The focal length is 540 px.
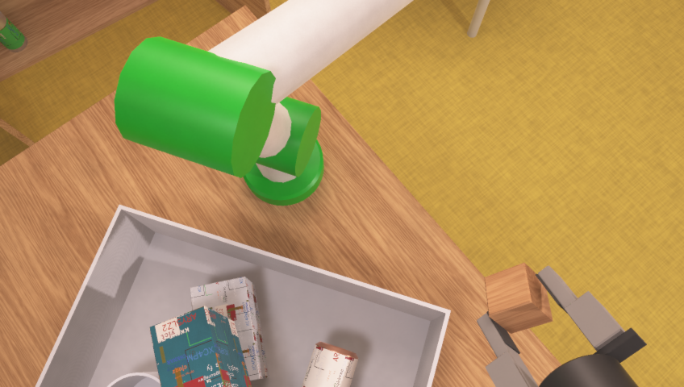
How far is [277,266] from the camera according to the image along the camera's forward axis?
0.68 m

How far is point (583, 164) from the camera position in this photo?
145.3cm

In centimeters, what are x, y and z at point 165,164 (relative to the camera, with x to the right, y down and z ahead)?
(-25.3, -4.1, 77.7)

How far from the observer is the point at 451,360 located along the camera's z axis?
0.69 meters

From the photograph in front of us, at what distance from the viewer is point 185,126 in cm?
39.0

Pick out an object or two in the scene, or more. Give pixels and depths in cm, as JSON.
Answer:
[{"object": "block", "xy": [517, 299], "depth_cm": 43.7}]

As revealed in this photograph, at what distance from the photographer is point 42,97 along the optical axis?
5.030 feet

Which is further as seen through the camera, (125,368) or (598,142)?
(598,142)

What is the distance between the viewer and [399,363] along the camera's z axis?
689 millimetres

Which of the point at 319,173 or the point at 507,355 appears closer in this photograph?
the point at 507,355

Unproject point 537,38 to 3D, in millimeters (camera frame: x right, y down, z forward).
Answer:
(569, -451, 1572)

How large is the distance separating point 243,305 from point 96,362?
0.710ft

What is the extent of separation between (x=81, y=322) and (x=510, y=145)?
3.852 ft

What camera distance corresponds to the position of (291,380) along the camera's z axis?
684mm

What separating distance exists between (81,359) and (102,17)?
1.25 meters

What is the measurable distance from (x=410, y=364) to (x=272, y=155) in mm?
320

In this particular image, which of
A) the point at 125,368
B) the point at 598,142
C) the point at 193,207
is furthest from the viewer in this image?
the point at 598,142

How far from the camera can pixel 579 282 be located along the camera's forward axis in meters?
1.36
